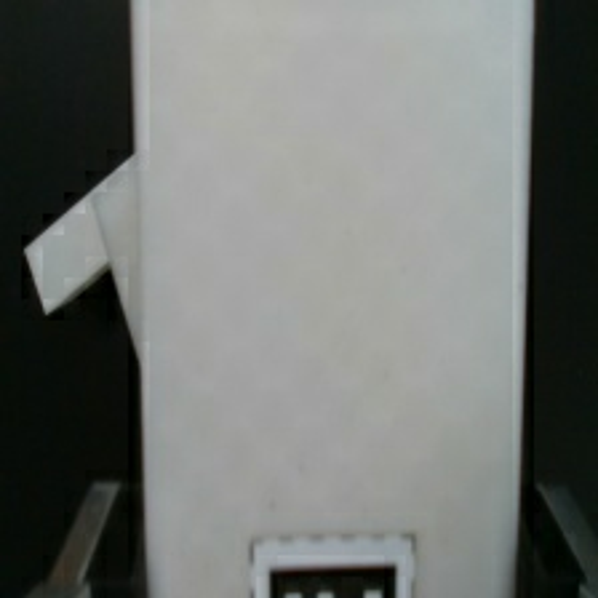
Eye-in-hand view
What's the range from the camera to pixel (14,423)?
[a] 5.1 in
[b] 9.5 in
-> [b]
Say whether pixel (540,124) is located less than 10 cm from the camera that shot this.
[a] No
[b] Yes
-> [a]
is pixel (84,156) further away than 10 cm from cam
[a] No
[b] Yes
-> [b]
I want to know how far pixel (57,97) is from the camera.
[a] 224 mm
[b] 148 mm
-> [a]
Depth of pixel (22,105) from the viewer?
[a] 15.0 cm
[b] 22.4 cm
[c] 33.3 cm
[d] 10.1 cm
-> [b]
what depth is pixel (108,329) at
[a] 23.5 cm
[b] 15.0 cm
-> [a]
